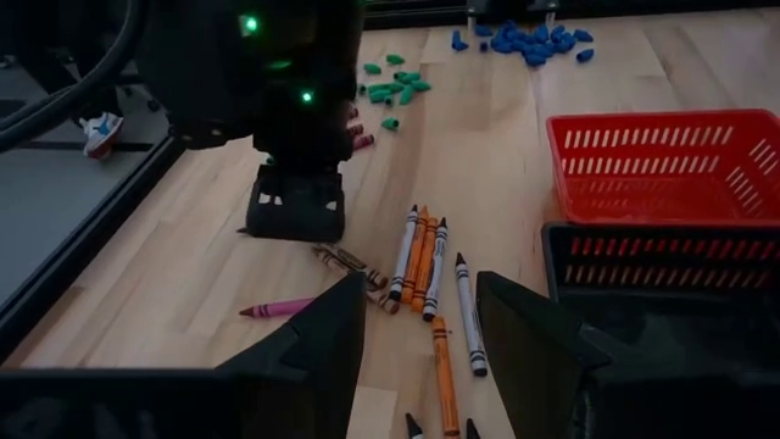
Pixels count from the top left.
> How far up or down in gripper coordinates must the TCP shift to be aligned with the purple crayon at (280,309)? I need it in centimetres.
10.0 cm down
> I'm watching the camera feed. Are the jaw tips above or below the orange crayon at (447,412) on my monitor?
above
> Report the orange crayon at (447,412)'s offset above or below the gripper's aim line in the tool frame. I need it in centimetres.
12.0 cm down
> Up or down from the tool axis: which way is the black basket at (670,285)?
down
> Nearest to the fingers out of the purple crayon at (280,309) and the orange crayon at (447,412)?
the orange crayon
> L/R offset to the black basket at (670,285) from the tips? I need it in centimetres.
16.9 cm to the right
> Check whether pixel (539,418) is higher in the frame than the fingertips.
no
